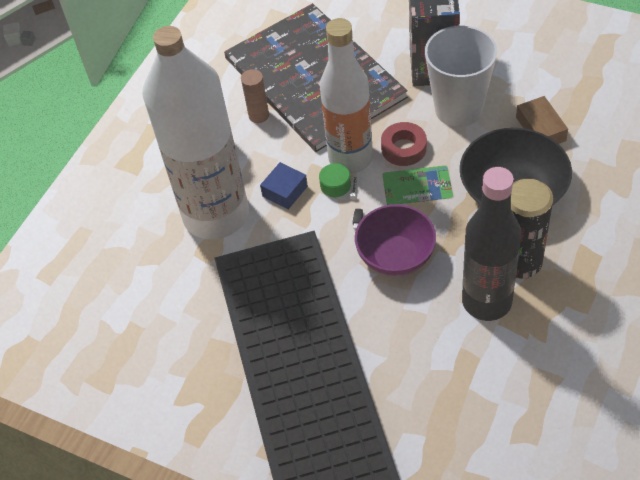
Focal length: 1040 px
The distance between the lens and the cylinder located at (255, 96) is 1.39 meters.
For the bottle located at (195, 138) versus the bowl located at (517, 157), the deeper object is the bowl.
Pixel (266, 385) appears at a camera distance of 1.18 meters.
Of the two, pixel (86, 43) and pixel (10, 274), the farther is pixel (86, 43).
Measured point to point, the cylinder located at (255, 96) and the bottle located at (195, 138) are 0.24 meters apart.
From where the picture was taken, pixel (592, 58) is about 1.45 meters away.
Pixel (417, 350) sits 1.21 meters from the camera.
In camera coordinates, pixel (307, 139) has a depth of 1.39 meters.
